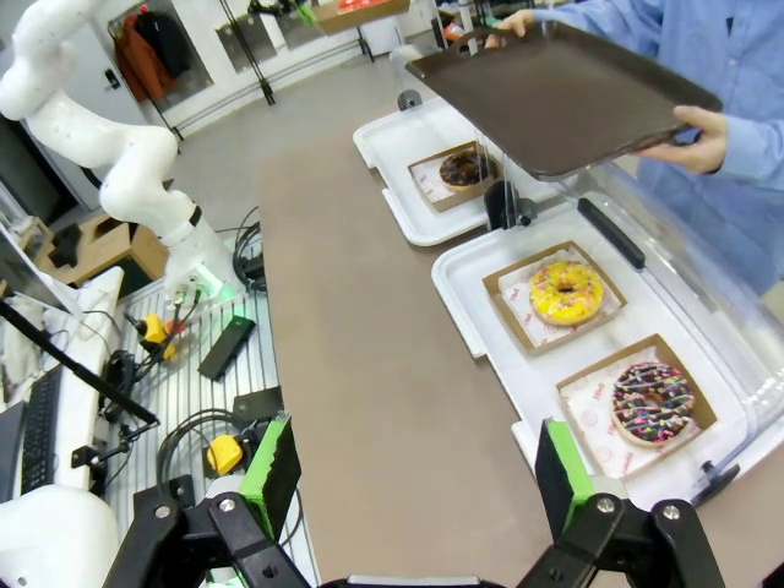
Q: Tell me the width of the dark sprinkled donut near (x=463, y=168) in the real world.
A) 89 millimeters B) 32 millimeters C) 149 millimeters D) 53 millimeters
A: A) 89 millimeters
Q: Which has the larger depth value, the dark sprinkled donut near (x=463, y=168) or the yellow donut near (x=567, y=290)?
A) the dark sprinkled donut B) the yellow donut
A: A) the dark sprinkled donut
